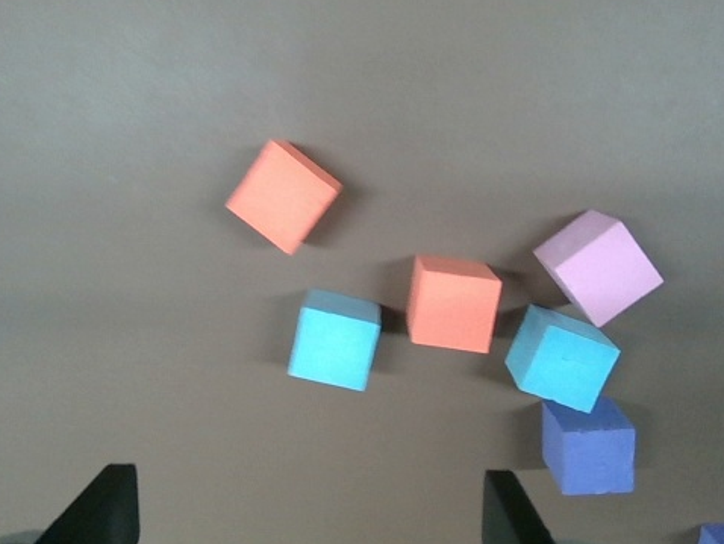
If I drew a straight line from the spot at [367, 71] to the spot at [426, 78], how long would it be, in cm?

4.8 centimetres.

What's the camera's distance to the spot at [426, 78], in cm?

47.4 centimetres.

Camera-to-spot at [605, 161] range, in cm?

48.7 centimetres.

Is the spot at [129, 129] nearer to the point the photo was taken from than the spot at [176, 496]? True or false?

True.

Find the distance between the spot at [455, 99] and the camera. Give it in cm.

47.8 centimetres.

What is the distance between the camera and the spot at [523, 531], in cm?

12.0 centimetres.

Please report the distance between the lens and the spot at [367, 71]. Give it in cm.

47.3 centimetres.

